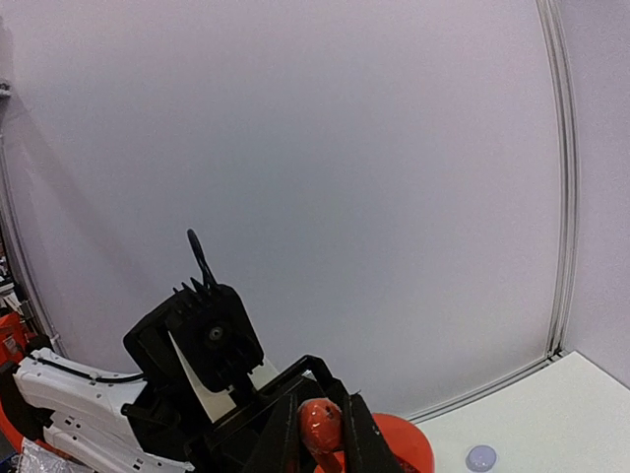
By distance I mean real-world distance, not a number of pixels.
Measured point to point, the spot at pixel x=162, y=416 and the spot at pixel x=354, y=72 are 19 inches apart.
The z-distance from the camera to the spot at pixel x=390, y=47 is 17 inches.
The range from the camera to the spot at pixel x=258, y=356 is 6 inches.
